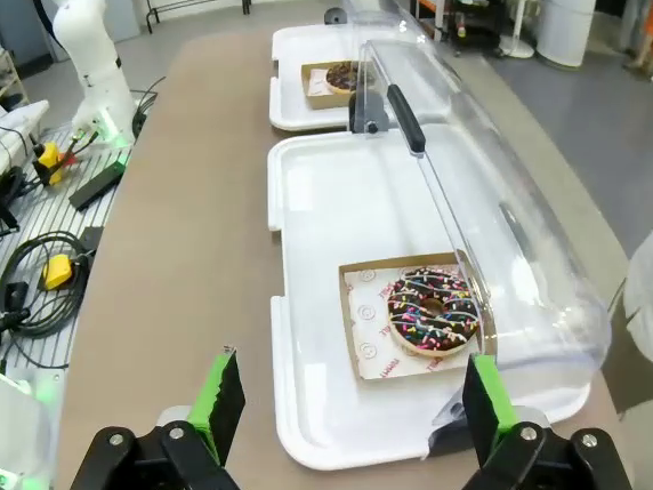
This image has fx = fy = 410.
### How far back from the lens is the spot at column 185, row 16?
365.9 centimetres

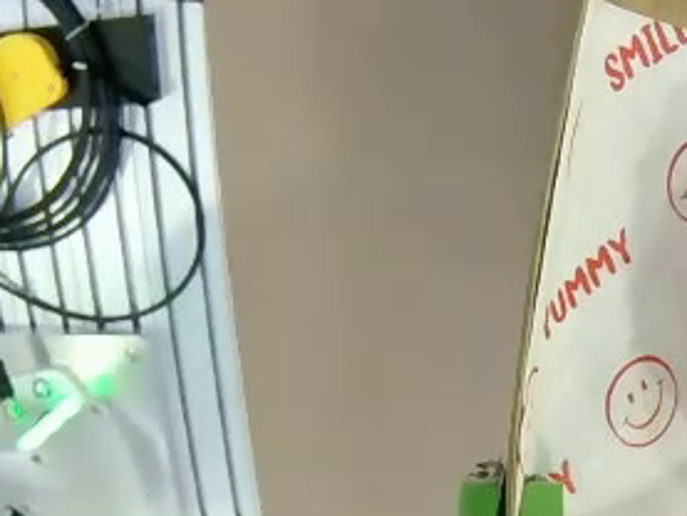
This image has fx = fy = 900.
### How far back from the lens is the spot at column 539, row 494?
13.2 centimetres

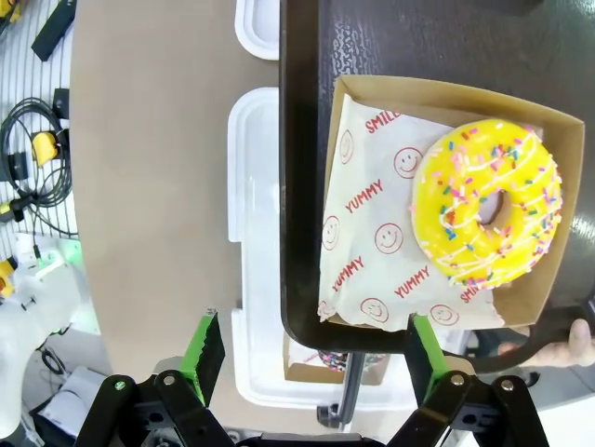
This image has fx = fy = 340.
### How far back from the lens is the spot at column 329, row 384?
47.6 centimetres

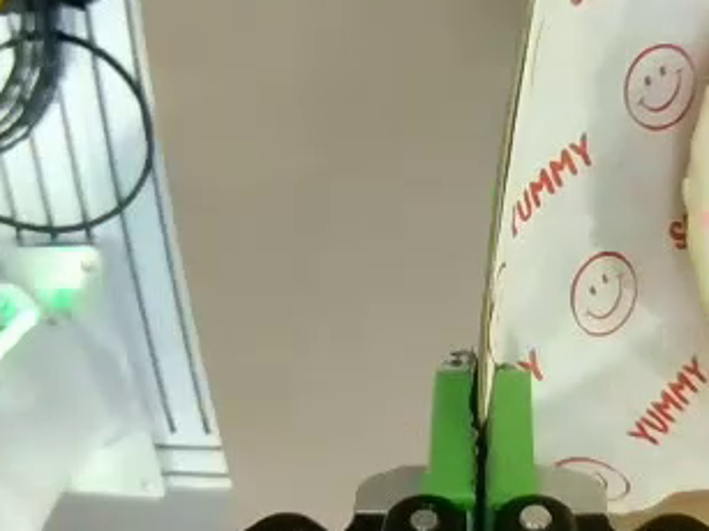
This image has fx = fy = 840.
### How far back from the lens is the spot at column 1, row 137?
54.5 centimetres

